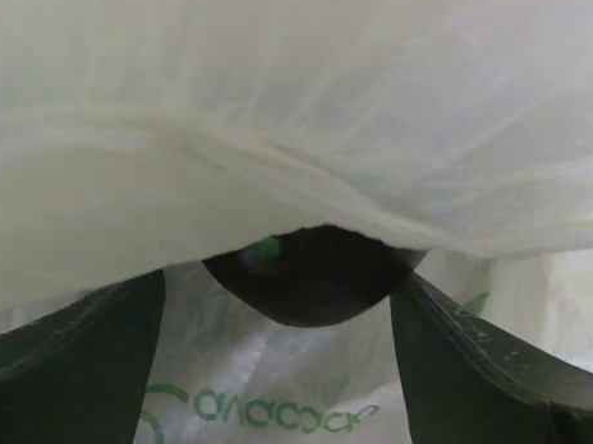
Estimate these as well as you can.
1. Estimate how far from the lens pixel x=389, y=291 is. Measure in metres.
Approximately 0.134 metres.
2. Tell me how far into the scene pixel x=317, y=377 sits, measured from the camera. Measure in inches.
Approximately 7.2 inches.
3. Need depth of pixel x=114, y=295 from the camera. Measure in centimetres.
Approximately 11.6 centimetres.
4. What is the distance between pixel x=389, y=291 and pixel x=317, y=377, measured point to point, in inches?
Approximately 2.4 inches.
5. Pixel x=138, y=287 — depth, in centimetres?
Approximately 12.8 centimetres.
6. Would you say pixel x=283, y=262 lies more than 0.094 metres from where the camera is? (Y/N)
Y.
